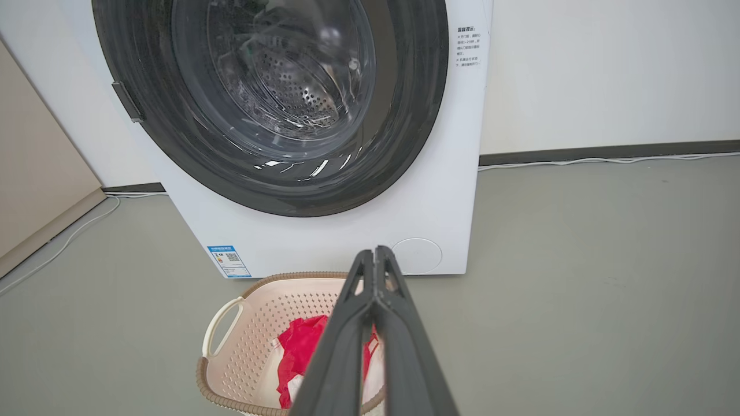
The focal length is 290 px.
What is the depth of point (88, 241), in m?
1.083
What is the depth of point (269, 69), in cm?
47.8
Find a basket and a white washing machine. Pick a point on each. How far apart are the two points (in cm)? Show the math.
Basket: at (289, 296), depth ≈ 59.3 cm
White washing machine: at (302, 101), depth ≈ 50.3 cm
Offset in the image plane ≈ 36.8 cm
Depth offset = 59.3 − 50.3 = 9.0 cm
Distance = √(offset in the image plane² + depth offset²) = √(36.8² + 9.0²) = 37.9 cm
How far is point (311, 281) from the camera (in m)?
0.568
